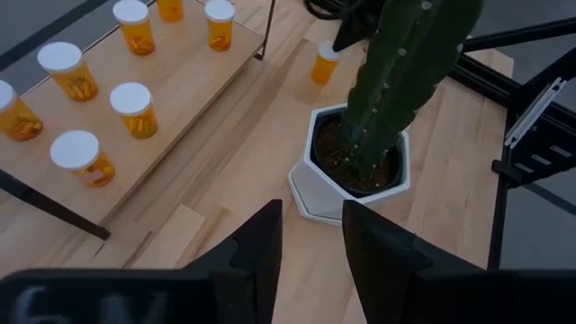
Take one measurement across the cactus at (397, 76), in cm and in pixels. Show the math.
Physical size ≈ 6.5 cm
Endpoints: (365, 61), (432, 94)
Size in the image = √((432 - 365)² + (94 - 61)²) = 75 px
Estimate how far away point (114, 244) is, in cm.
37.3
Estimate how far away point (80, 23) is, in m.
1.56
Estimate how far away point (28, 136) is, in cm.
36.0
